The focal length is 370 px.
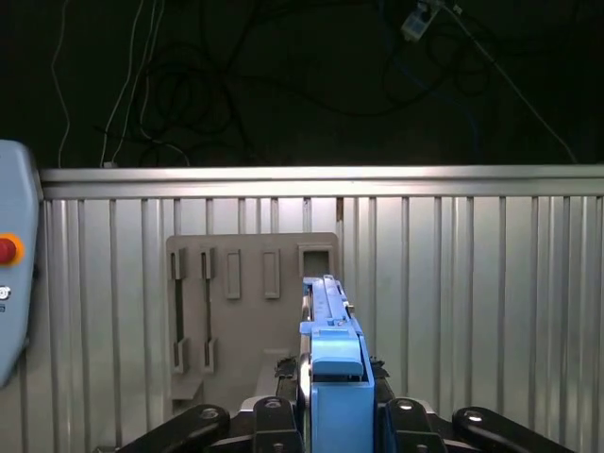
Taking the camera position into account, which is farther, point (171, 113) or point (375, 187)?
point (171, 113)

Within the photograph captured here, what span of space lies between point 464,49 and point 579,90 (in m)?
0.41

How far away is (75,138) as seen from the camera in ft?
4.31

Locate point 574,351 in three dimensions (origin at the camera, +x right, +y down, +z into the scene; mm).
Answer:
(335, 148, 453)

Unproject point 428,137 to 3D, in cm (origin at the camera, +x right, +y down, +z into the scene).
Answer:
(42.6, -31.4, 124.5)

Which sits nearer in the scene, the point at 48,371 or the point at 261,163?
the point at 48,371

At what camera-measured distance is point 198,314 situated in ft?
1.47

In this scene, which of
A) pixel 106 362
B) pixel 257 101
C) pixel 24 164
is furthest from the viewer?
pixel 257 101

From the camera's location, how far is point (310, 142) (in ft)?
4.12

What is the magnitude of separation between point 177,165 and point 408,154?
2.586 ft

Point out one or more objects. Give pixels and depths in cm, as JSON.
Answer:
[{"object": "disk", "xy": [304, 381], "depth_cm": 13.1}, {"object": "ribbed metal table", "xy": [491, 301], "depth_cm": 45.4}, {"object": "grey fixture plate", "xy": [247, 311], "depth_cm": 44.7}]

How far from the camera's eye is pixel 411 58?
4.030ft

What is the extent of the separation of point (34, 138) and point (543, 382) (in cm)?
161.0

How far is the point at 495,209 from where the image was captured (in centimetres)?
45.0

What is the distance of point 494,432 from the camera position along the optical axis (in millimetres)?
100

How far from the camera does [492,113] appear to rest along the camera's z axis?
4.056 ft

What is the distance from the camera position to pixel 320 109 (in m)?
1.25

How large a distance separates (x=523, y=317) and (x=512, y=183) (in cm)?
16.4
